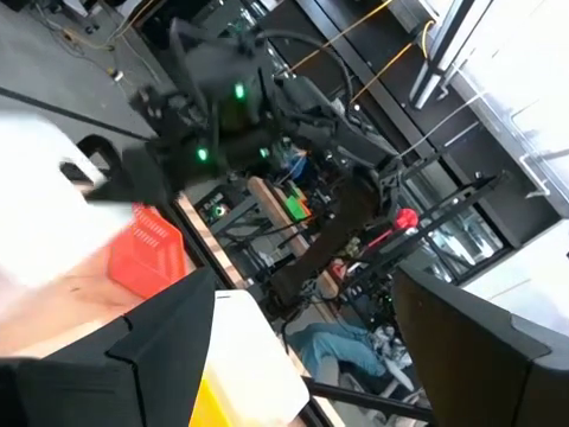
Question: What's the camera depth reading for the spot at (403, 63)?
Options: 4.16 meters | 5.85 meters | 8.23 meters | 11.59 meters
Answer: 4.16 meters

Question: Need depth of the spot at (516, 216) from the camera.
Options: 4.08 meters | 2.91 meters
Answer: 4.08 meters

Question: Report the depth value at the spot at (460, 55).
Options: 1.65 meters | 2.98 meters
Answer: 2.98 meters

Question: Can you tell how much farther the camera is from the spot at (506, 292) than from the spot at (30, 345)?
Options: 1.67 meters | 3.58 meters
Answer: 3.58 meters

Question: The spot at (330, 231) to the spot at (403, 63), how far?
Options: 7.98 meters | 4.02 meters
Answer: 4.02 meters

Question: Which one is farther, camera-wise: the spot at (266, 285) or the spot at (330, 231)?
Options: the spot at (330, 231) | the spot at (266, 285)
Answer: the spot at (266, 285)

